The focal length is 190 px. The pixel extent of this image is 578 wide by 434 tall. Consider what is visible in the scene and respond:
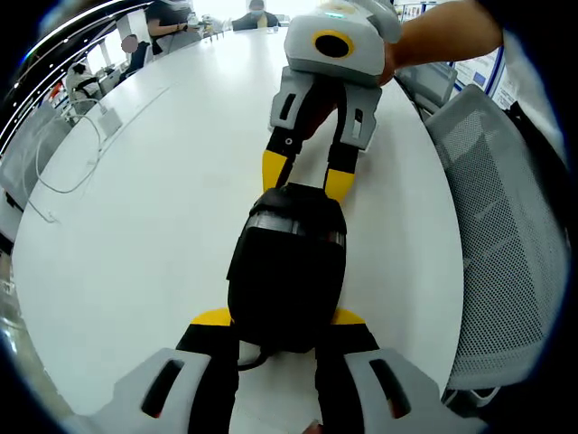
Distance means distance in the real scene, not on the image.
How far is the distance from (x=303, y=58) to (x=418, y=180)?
7.76 inches

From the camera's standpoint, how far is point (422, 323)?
130 mm

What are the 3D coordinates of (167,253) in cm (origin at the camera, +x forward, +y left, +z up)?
(15.2, 10.7, -3.0)

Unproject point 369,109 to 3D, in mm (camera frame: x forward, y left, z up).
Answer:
(128, -72, 92)

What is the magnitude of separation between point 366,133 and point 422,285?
154 millimetres

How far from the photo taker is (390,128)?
0.803 ft

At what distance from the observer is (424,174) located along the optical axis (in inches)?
8.03

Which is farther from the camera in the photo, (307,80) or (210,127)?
(210,127)

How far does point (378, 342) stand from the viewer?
0.404ft

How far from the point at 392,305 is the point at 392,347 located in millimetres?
41

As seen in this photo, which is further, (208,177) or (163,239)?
(208,177)

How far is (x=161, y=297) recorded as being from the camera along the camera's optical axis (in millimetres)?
133

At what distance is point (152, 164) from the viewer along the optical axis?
0.204m

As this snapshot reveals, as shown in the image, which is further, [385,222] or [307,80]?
[385,222]

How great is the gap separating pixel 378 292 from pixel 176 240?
18.8 cm

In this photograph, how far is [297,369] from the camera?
110mm

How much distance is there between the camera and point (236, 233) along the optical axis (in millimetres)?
165
